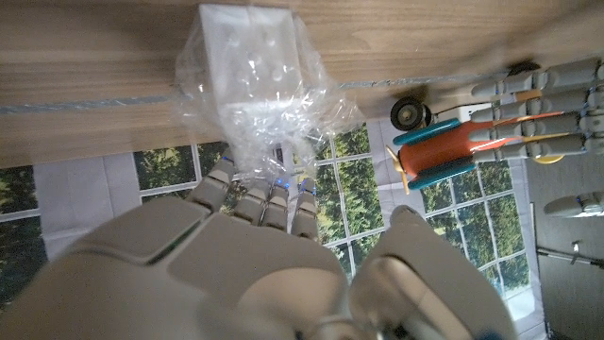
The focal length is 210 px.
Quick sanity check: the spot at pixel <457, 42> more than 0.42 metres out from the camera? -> No.
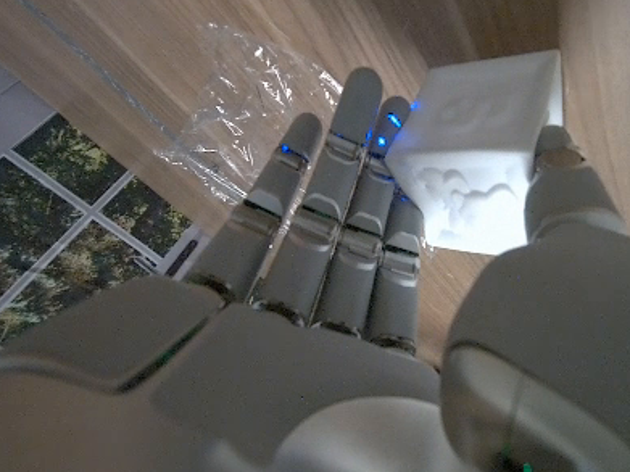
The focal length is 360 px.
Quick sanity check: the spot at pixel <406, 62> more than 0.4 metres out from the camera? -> No.
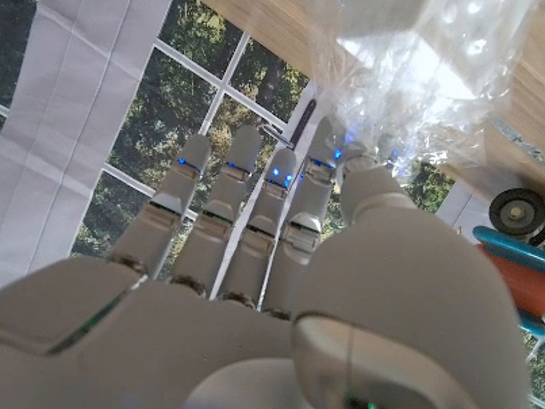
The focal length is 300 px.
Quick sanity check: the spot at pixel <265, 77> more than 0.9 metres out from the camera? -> No.
